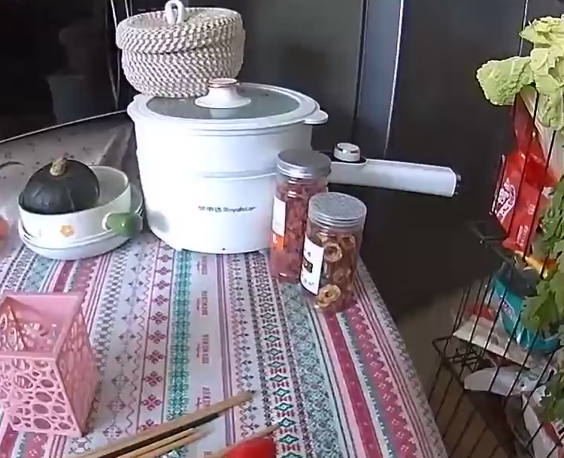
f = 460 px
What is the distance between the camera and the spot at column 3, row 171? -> 55.7 cm.
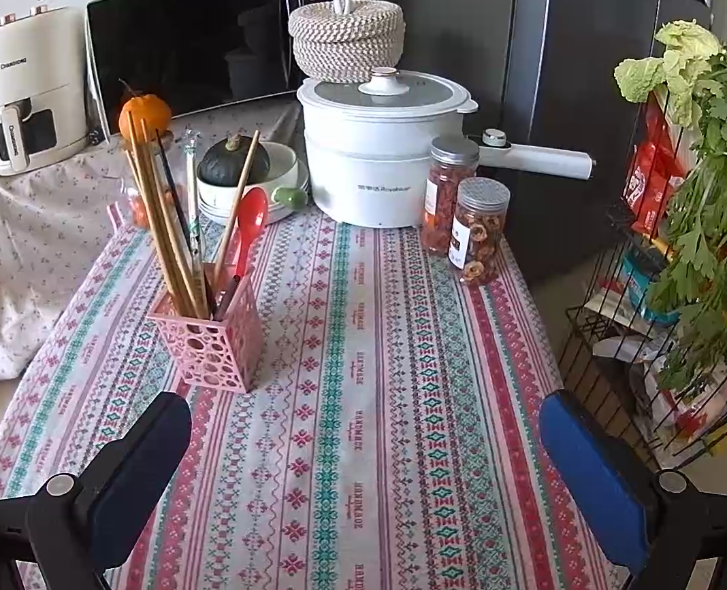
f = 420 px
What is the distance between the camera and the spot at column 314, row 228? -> 57.4 cm.
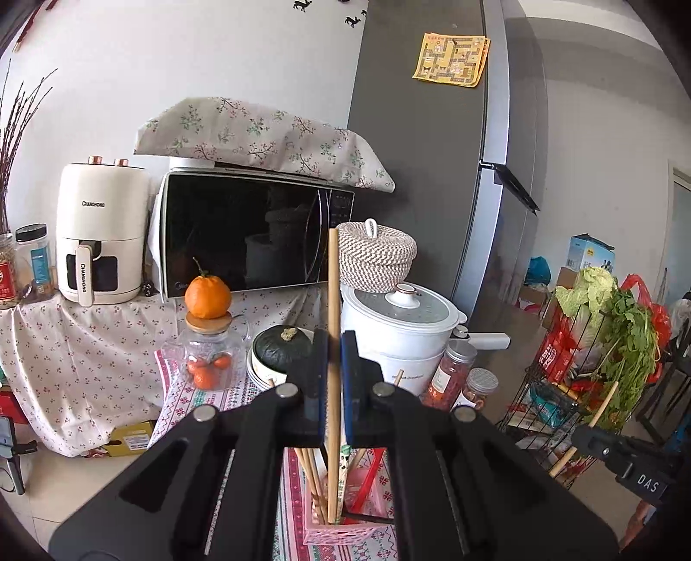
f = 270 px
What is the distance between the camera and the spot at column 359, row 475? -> 22.0 cm.
